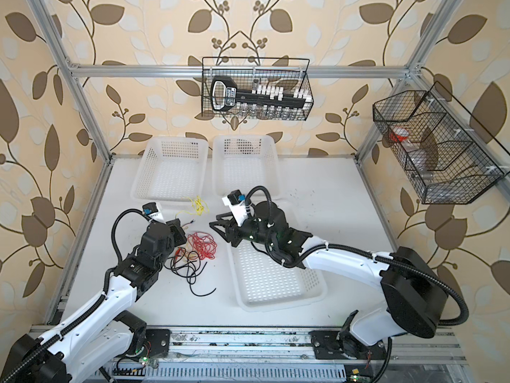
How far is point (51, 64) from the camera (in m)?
0.880
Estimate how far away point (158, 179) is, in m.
1.144
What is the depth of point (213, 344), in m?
0.762
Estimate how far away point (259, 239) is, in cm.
68.0
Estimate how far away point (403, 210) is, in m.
0.991
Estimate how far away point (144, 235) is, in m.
0.603
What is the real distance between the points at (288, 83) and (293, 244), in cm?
60.1
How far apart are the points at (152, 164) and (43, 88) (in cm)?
45.9
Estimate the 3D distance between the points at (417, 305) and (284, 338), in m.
0.440
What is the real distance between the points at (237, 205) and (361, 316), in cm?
39.4
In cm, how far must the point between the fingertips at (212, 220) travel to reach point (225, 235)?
8.3
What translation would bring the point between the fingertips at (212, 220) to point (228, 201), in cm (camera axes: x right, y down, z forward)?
4.2, -6.2, -8.8
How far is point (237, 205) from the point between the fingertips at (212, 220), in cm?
12.9
